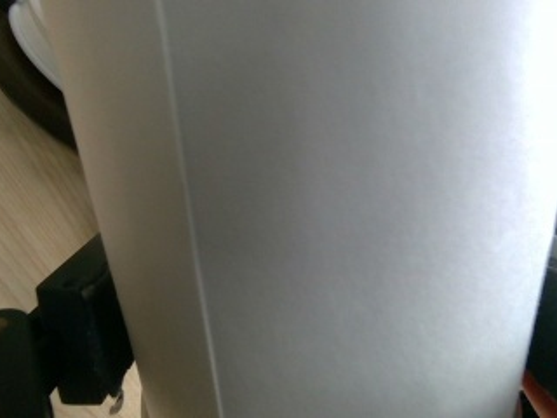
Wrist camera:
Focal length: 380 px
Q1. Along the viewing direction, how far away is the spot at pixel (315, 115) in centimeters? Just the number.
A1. 4.1

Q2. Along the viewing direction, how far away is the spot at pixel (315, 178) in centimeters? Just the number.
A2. 4.4

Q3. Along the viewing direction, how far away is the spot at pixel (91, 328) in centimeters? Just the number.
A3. 6.4

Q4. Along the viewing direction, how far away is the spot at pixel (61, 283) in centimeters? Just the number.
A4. 6.3

